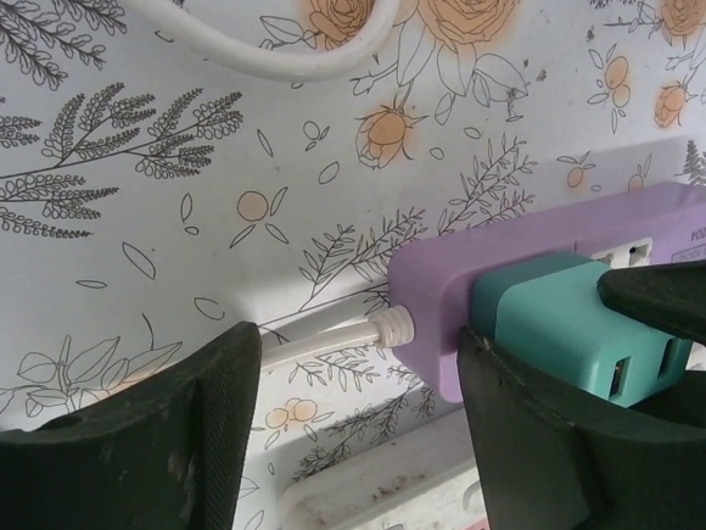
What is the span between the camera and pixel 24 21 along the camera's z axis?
0.11 m

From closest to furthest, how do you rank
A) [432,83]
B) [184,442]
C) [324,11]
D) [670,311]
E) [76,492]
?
[76,492] → [184,442] → [670,311] → [324,11] → [432,83]

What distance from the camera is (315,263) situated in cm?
15.6

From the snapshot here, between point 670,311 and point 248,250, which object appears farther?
point 248,250

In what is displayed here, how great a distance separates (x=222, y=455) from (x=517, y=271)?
97mm

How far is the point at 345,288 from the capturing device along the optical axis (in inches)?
6.45

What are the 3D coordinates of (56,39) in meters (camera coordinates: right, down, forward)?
(-0.069, -0.052, 0.111)

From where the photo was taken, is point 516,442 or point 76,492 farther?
point 516,442

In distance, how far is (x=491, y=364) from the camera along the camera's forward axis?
10.9cm

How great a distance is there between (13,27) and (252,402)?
4.27 inches

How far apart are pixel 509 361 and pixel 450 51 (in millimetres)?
102

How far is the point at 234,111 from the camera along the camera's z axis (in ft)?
0.43

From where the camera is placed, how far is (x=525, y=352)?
0.13 m

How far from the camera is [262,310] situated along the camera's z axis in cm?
15.3

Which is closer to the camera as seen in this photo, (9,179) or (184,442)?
(184,442)

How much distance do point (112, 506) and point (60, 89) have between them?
98 millimetres

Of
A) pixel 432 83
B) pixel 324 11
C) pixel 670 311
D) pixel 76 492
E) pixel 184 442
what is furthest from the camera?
pixel 432 83

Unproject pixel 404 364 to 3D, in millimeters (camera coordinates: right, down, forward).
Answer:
(19, 36, 171)

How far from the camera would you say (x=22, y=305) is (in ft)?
0.41

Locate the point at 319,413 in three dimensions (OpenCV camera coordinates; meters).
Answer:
(-0.012, 0.055, 0.176)

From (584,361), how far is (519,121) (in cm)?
9.8

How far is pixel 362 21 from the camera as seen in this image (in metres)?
0.14

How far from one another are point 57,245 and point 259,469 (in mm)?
103
